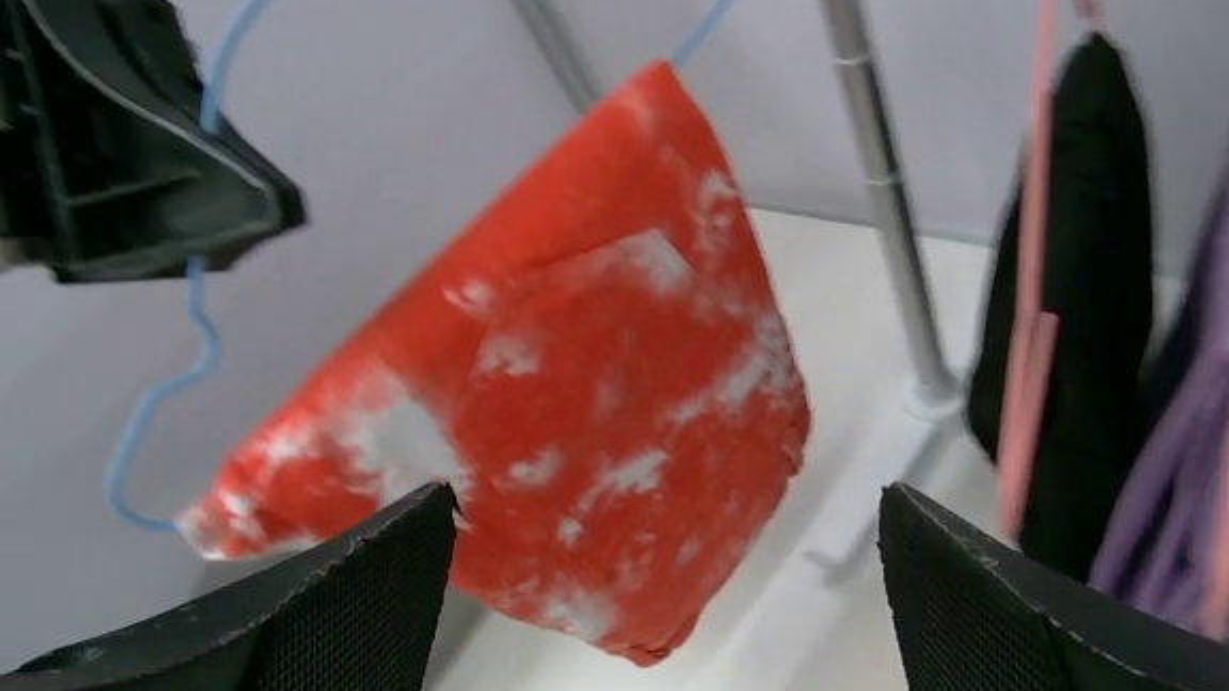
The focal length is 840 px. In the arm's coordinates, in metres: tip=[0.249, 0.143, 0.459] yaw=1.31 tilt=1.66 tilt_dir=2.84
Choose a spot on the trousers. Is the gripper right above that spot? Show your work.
Trousers: at (577, 416)
Spot straight below the gripper: below the image
Gap right in the image ≈ -0.099 m
Gap up in the image ≈ 0.162 m
Image right, in the arm's axes = (cos(yaw), sin(yaw)) = (cos(1.31), sin(1.31)) = (0.258, 0.966)
Image up, in the arm's axes = (-sin(yaw), cos(yaw)) = (-0.966, 0.258)
Move = gap right × image right + gap up × image up = -0.099 × (0.258, 0.966) + 0.162 × (-0.966, 0.258) = (-0.182, -0.054) m
Target = tip + move = (0.249, 0.143) + (-0.182, -0.054) = (0.067, 0.089) m
Length of the move = √((-0.182)² + (-0.054)²) = 0.190 m
Lined up (within 0.02 m)? 0.190 ≥ 0.02, so no
